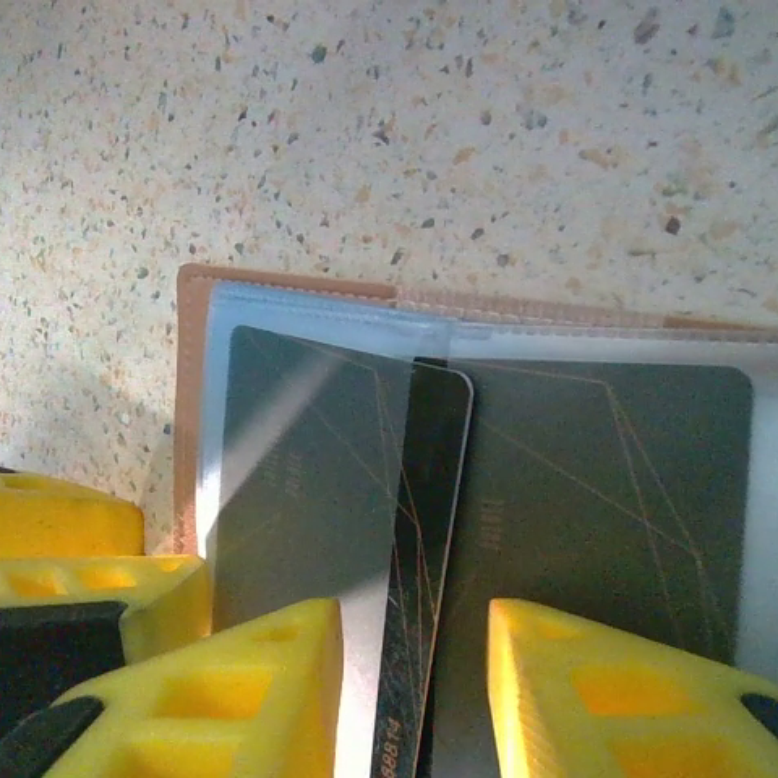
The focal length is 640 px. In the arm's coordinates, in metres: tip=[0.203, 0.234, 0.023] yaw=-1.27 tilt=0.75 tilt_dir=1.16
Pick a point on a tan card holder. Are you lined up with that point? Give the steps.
Tan card holder: pixel (187, 389)
Spot straight below the gripper: (451, 612)
Gap right in the image ≈ -0.075 m
Gap up in the image ≈ 0.037 m
Image right, in the arm's axes = (cos(yaw), sin(yaw)) = (cos(-1.27), sin(-1.27)) = (0.296, -0.955)
Image up, in the arm's axes = (-sin(yaw), cos(yaw)) = (0.955, 0.296)
Move = gap right * image right + gap up * image up = -0.075 * (0.296, -0.955) + 0.037 * (0.955, 0.296) = (0.013, 0.083) m
Target = tip + move = (0.203, 0.234) + (0.013, 0.083) = (0.216, 0.317) m
Length of the move = sqrt(0.013^2 + 0.083^2) = 0.084 m
Lined up (within 0.02 m)? 0.084 >= 0.02, so no
